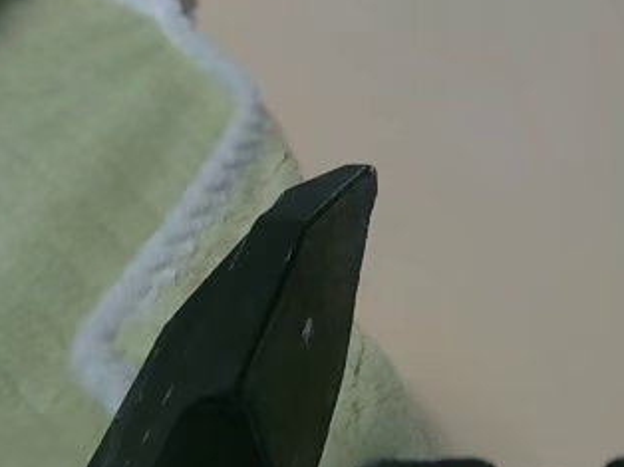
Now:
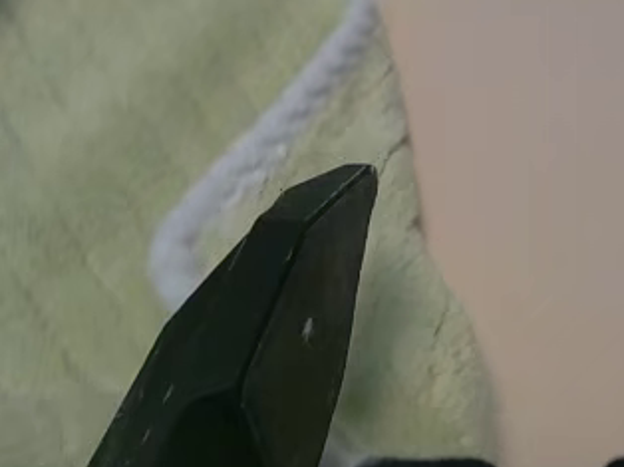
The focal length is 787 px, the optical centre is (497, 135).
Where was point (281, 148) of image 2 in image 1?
[188, 243]
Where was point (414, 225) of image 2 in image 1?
hidden
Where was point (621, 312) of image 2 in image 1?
[538, 329]
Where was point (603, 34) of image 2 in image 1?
[482, 88]
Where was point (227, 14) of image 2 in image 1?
[122, 139]
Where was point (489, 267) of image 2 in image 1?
[407, 314]
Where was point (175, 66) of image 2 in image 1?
[79, 195]
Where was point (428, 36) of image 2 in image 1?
[317, 122]
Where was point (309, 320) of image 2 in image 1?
on the gripper
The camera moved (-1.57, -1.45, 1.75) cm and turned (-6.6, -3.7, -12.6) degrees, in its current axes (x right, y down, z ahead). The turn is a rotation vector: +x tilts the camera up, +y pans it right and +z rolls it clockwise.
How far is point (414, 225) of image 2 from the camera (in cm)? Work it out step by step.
Match in image 1: hidden, so can't triangulate
Depth ≈ 19.7 cm
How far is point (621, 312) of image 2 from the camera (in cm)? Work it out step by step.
Match in image 1: (538, 329)
Lens distortion: small
Corrected for the turn = (538, 329) rotated by (6.6, 3.7, 12.6) degrees = (555, 246)
Parallax in x = 555 − 621 = -66 px
Pixels from centre = 555 − 497 = 58 px
Depth = (focal length × move right − pixels from centre × move ahead) / parallax = (787 × (-1.57) − 58 × 1.75) / (-66) = (-1235.59 − 101.5) / (-66) = -1337.09 / (-66) = 20.3 cm
